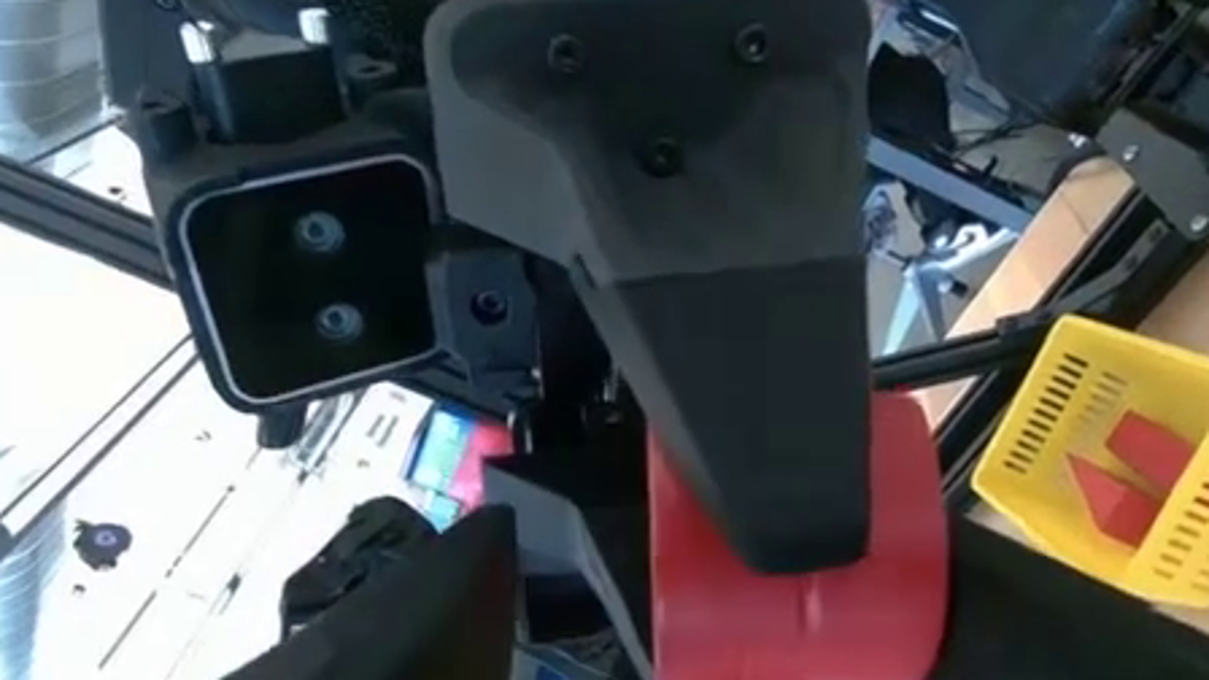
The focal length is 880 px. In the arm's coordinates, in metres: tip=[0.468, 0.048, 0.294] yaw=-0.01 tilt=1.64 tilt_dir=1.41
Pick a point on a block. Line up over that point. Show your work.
Block: pixel (813, 635)
Spot straight below the gripper: right of the image
Offset right in the image ~ 0.002 m
Offset up in the image ~ -0.023 m
Image right, in the arm's axes = (cos(yaw), sin(yaw)) = (cos(-0.01), sin(-0.01)) = (1.000, -0.010)
Image up, in the arm's axes = (-sin(yaw), cos(yaw)) = (0.010, 1.000)
Move = offset right * image right + offset up * image up = 0.002 * (1.000, -0.010) + (-0.023) * (0.010, 1.000) = (0.002, -0.023) m
New position = tip + move = (0.468, 0.048) + (0.002, -0.023) = (0.470, 0.025) m
Length of the move = sqrt(0.002**2 + (-0.023)**2) = 0.023 m
Lined up before moving (within 0.02 m)? 0.023 >= 0.02, so no
